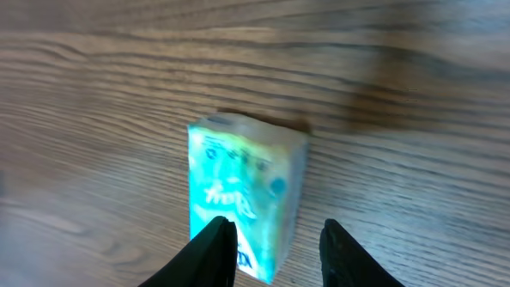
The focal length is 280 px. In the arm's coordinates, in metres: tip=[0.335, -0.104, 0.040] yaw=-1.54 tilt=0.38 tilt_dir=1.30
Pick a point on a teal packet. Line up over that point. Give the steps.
Teal packet: pixel (246, 152)
Spot straight below the gripper: (303, 179)
Gap right in the picture: about -0.020 m
Gap up in the picture: about 0.017 m
Picture right, in the arm's axes = (cos(yaw), sin(yaw)) = (cos(-1.54), sin(-1.54)) = (0.031, -1.000)
Picture up, in the arm's axes = (-sin(yaw), cos(yaw)) = (1.000, 0.031)
Move = gap right * picture right + gap up * picture up = -0.020 * (0.031, -1.000) + 0.017 * (1.000, 0.031) = (0.016, 0.021) m
New position = tip + move = (0.335, -0.104) + (0.016, 0.021) = (0.351, -0.083) m
Distance to move = sqrt(0.016^2 + 0.021^2) = 0.026 m
Lined up before the move (within 0.02 m)? 0.026 >= 0.02, so no
